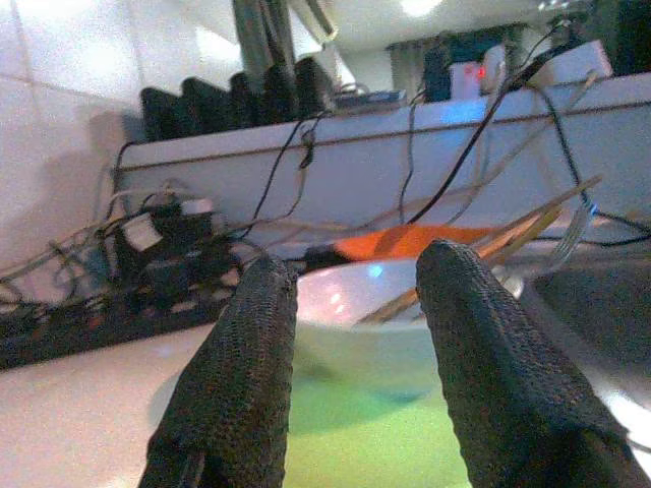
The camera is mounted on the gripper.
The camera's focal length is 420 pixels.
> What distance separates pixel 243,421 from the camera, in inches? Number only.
2.3
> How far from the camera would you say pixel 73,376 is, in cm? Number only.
35.2
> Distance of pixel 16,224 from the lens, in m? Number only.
0.561
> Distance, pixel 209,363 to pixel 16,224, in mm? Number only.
645
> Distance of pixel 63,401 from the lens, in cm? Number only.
31.1
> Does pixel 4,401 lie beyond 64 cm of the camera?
No
